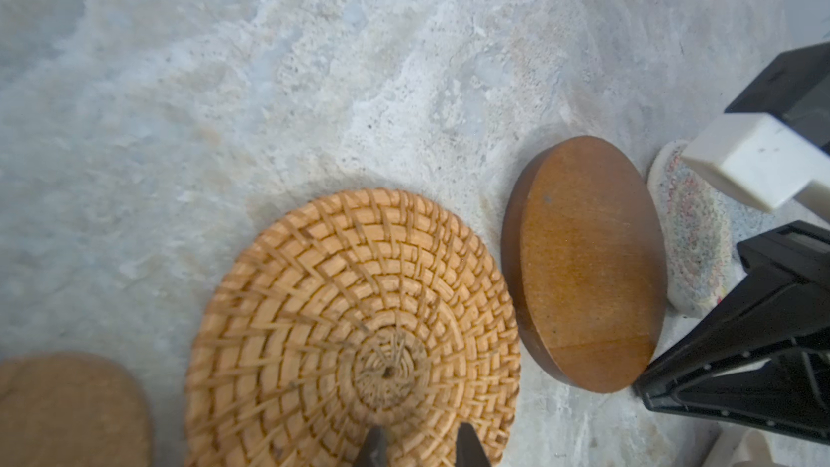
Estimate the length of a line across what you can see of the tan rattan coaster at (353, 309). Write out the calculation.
Physical size ≈ 10.4 cm
Edge pixels: (189, 366), (519, 366)
Size in the image = 519 - 189 = 330 px
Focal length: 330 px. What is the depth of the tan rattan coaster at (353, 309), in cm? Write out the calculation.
Depth = focal length · physical size / size in the image = 330 · 10.4 / 330 = 10.4 cm
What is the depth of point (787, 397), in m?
0.153
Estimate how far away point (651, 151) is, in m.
0.204
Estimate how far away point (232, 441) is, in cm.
7.9
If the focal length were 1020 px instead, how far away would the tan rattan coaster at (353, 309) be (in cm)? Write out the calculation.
Depth = focal length · physical size / size in the image = 1020 · 10.4 / 330 = 32.1 cm
